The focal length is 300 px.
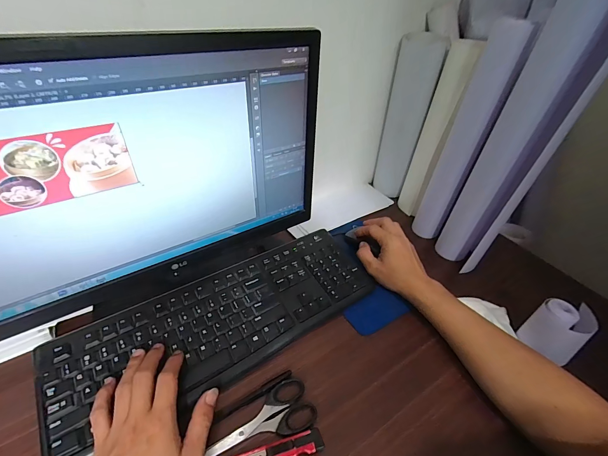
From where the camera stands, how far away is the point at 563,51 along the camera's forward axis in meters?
0.344

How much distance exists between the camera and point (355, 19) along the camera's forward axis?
51.8 centimetres

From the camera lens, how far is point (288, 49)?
339 millimetres

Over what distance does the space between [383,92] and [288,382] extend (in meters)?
0.546

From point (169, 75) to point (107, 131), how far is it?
79 millimetres

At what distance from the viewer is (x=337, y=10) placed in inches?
19.94

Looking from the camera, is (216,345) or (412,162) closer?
(216,345)

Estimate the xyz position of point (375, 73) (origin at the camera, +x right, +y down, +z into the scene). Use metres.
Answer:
(0.136, -0.296, 0.577)

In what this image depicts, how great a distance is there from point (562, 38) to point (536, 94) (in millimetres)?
61

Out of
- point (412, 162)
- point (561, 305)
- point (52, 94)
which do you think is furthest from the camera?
point (412, 162)

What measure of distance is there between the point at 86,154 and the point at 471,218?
544 mm

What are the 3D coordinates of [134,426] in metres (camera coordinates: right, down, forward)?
(-0.162, 0.190, 0.287)

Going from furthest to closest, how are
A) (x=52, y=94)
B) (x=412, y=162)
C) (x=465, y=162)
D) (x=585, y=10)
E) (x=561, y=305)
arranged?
(x=412, y=162) → (x=465, y=162) → (x=561, y=305) → (x=585, y=10) → (x=52, y=94)

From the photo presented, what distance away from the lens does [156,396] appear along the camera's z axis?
30.8 centimetres

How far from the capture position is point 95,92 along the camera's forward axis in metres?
0.259

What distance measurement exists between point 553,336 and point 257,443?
0.408 meters

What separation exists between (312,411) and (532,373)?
251 mm

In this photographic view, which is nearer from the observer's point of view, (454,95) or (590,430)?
(590,430)

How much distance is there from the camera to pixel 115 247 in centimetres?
35.8

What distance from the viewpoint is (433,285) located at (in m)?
0.457

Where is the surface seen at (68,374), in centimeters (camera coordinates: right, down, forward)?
(-27.0, 16.8, 34.4)

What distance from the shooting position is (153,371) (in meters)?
0.327

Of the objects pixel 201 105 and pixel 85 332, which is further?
pixel 85 332
